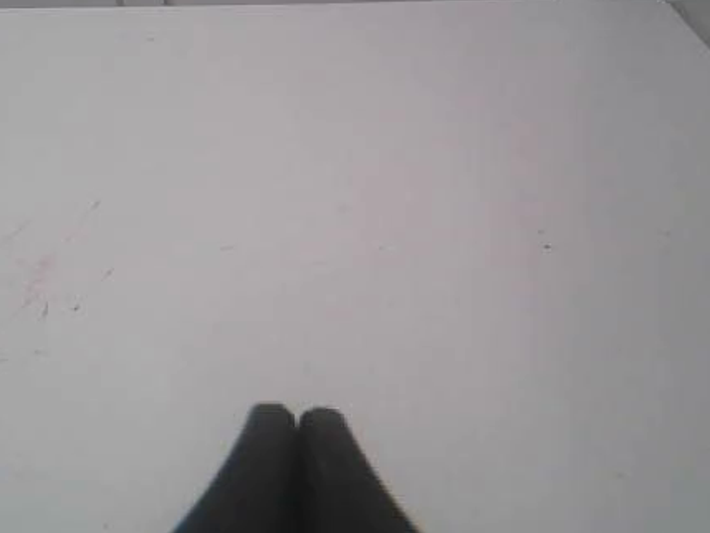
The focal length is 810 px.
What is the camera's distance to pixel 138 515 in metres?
0.294

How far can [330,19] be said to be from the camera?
664 millimetres

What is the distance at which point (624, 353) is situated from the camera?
36.2 cm

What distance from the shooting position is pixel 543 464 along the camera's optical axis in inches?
12.41

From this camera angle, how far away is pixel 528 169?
0.479 meters

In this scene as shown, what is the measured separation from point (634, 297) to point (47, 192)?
1.047ft

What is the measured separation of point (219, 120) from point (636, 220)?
0.859 ft

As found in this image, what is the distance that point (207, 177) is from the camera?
1.551 feet

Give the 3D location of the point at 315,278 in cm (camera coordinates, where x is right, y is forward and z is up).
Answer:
(-2.0, 40.0, -0.6)

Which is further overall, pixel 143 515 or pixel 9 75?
pixel 9 75

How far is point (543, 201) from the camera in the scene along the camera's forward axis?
0.453 metres

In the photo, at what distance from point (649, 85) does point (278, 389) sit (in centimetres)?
36.4

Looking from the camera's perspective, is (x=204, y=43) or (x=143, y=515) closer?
(x=143, y=515)

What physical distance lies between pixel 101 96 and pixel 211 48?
10.3 cm

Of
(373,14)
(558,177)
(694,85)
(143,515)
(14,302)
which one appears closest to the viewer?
(143,515)

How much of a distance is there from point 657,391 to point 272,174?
240mm

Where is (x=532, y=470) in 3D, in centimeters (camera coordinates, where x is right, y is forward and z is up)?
(6.5, 31.2, -7.6)

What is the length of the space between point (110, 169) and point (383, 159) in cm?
16.4

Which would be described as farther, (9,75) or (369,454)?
(9,75)

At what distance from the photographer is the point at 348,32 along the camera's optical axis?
25.30 inches

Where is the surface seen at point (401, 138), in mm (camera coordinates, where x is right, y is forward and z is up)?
(29, 509, 80)

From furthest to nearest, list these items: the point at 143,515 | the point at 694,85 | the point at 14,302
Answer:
the point at 694,85, the point at 14,302, the point at 143,515

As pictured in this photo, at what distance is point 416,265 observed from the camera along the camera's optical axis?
0.409 meters
